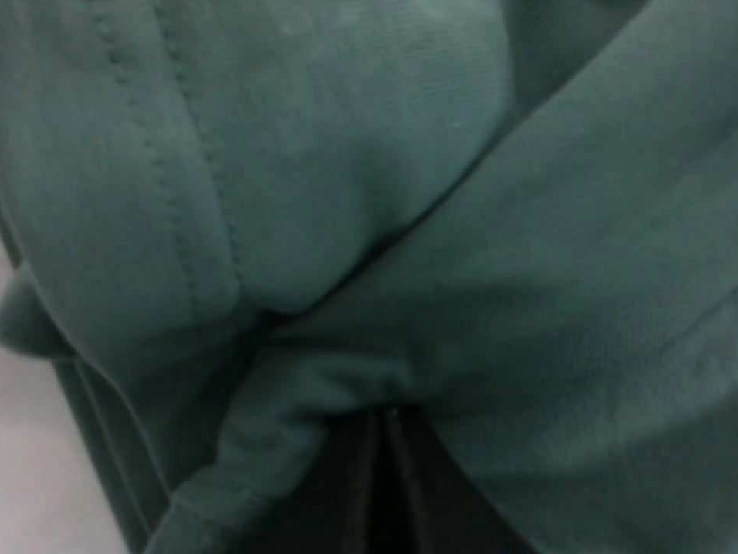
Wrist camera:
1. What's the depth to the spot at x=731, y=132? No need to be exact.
129 mm
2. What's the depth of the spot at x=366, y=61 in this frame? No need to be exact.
97 mm
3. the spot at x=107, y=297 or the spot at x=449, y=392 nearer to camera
The spot at x=107, y=297
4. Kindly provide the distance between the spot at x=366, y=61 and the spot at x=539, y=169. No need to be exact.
36 mm
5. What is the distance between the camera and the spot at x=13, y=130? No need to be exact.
86 mm
